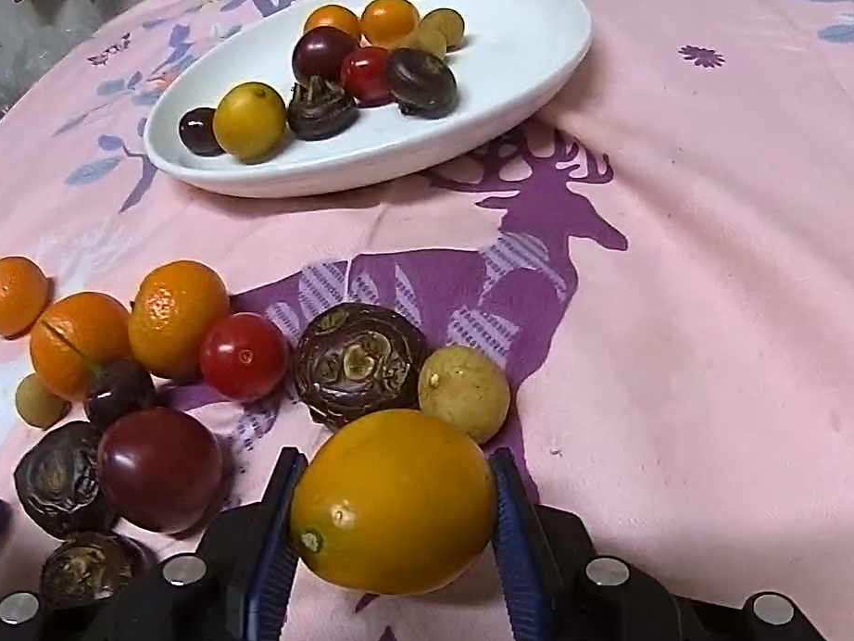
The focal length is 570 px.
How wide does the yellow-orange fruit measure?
roughly 38mm

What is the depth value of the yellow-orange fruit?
roughly 92mm

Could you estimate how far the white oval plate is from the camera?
roughly 210mm

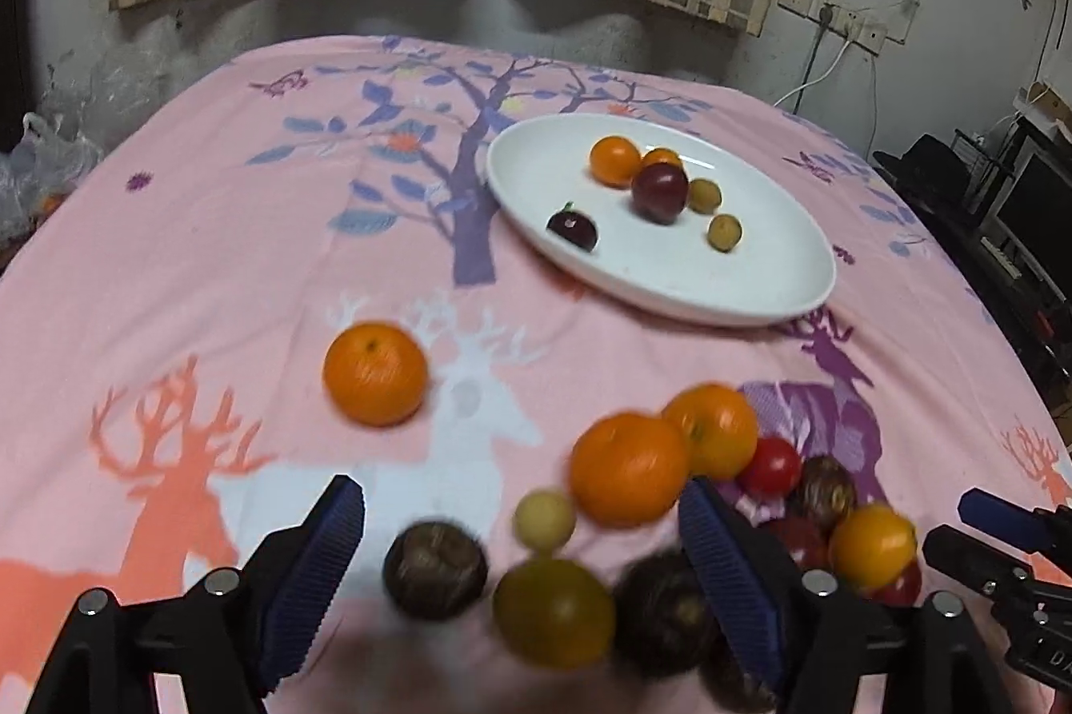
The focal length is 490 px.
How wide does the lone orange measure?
roughly 44mm

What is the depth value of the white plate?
roughly 310mm

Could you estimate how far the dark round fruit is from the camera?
roughly 147mm

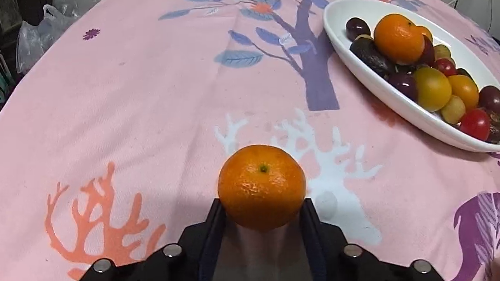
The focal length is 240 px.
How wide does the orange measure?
roughly 42mm

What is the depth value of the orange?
roughly 103mm

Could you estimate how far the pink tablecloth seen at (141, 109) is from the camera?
roughly 158mm

